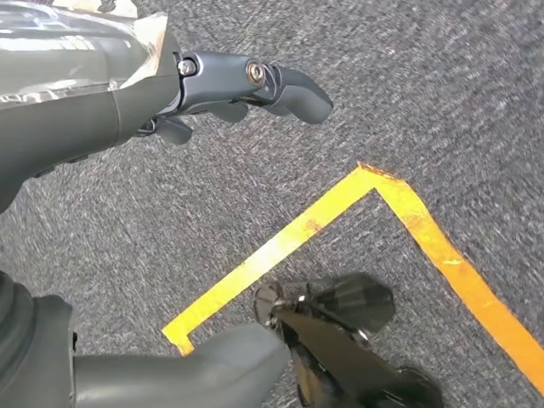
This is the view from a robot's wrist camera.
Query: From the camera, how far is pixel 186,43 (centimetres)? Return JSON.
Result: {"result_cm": 53.4}
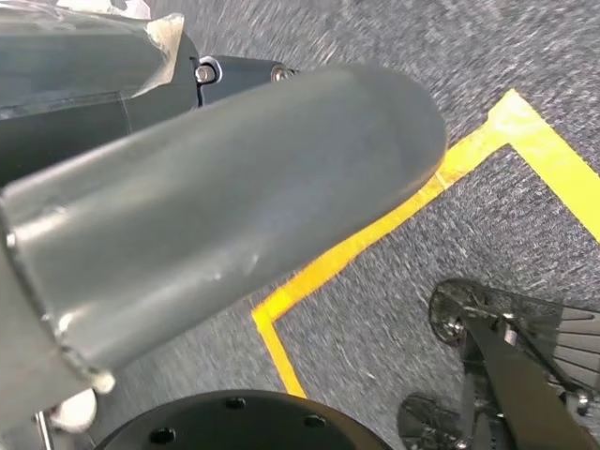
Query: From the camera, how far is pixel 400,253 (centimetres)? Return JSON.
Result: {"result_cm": 50.1}
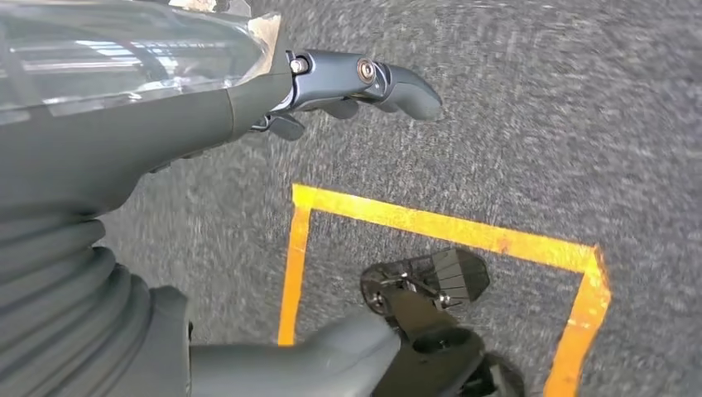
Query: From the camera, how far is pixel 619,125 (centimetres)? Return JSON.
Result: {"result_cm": 41.5}
